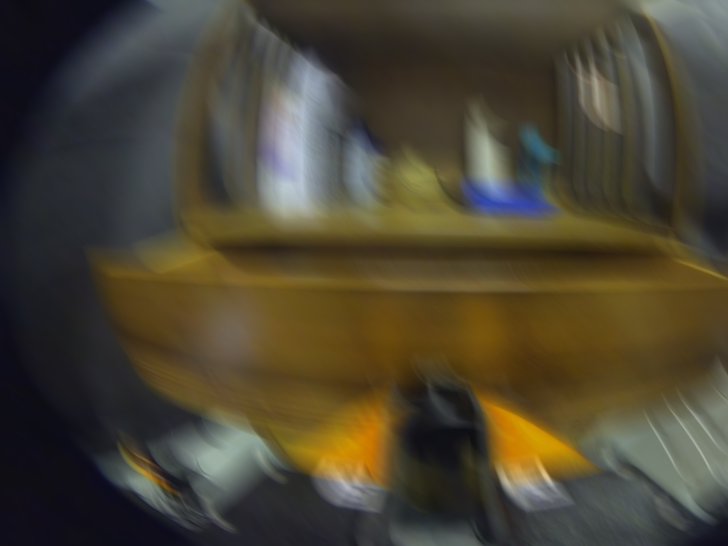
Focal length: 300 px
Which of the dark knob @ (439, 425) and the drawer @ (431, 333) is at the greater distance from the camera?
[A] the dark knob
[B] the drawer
[B] the drawer
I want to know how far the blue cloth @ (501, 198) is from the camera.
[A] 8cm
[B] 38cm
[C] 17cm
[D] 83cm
[B] 38cm
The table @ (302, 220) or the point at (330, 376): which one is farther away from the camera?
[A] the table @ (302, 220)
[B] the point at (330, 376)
[A] the table @ (302, 220)
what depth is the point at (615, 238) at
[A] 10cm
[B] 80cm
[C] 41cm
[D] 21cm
[D] 21cm
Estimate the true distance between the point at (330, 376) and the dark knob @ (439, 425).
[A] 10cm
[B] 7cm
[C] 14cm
[B] 7cm
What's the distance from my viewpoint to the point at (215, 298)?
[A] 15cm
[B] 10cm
[A] 15cm
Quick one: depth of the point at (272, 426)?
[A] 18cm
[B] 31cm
[A] 18cm
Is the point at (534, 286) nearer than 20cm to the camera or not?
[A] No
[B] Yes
[B] Yes
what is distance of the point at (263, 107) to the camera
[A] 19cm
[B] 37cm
[B] 37cm
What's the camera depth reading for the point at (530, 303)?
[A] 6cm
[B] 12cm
[B] 12cm
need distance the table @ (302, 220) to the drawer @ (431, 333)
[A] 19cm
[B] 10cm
[A] 19cm
